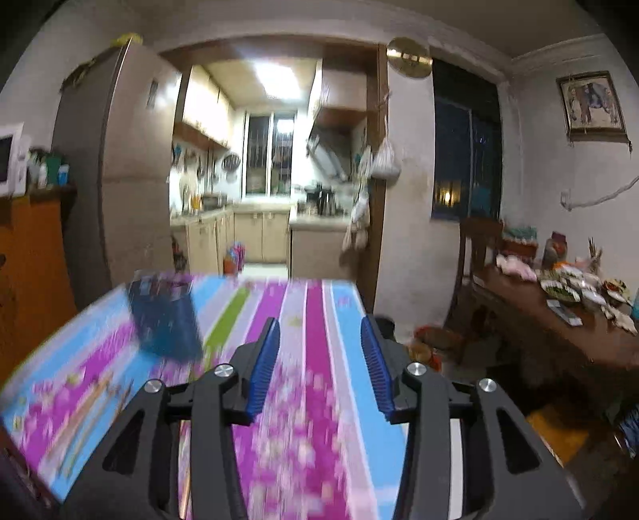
Is the chair at (477, 248) more in the foreground than the cluttered wooden side table at (526, 301)?
no
Which is the far one, point (372, 398) or point (364, 448)?
point (372, 398)
What's the camera's distance to point (378, 217)? Roughly is fine.
about 1.5 m
How much further away from here is point (253, 241) than point (161, 203)? Roughly is fine.
about 2.1 m
is point (423, 100) further away than 1.9 m from cam
no
I want to know how far point (310, 142) is from the camera. Roughly is fine.
about 2.6 m
Estimate how far the cluttered wooden side table at (526, 301) lies from point (161, 203) in the physical scene. Roughly is fine.
about 1.8 m
Distance from the chair at (477, 248) to point (423, 100)? Roughly is fine.
about 1.2 m
